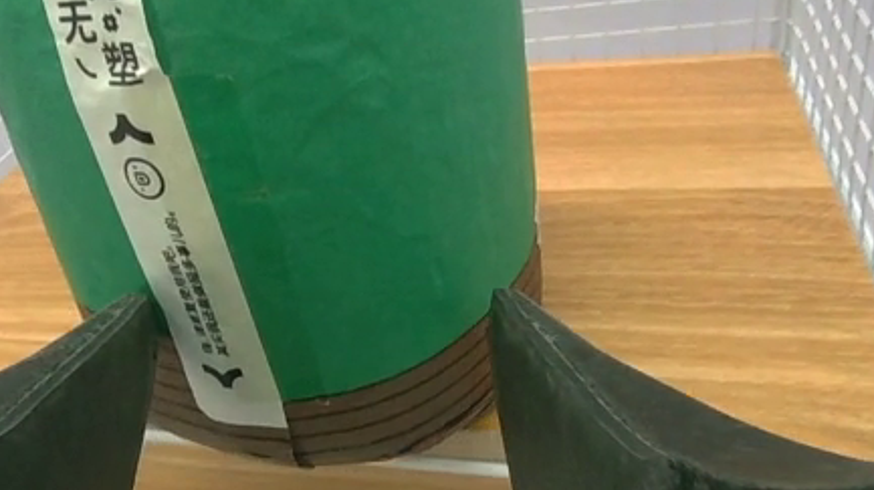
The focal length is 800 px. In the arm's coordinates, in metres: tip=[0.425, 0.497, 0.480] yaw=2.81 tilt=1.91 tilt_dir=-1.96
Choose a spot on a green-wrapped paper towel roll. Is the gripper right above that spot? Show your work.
Green-wrapped paper towel roll: pixel (289, 61)
Where the gripper would land: (320, 312)
Offset right in the image: about 0.007 m (as if seen from straight overhead; perspective puts the point's pixel left of the landing spot)
Offset up in the image: about -0.010 m (as if seen from straight overhead; perspective puts the point's pixel above the landing spot)
Image right, in the arm's axes = (cos(yaw), sin(yaw)) = (cos(2.81), sin(2.81)) = (-0.946, 0.326)
Image up, in the arm's axes = (-sin(yaw), cos(yaw)) = (-0.326, -0.946)
Move = offset right * image right + offset up * image up = 0.007 * (-0.946, 0.326) + (-0.010) * (-0.326, -0.946) = (-0.003, 0.012) m
Goal = tip + move = (0.425, 0.497) + (-0.003, 0.012) = (0.422, 0.509) m
Length of the move = sqrt((-0.003)^2 + 0.012^2) = 0.012 m
Lined up (within 0.02 m)? 0.012 < 0.02, so yes
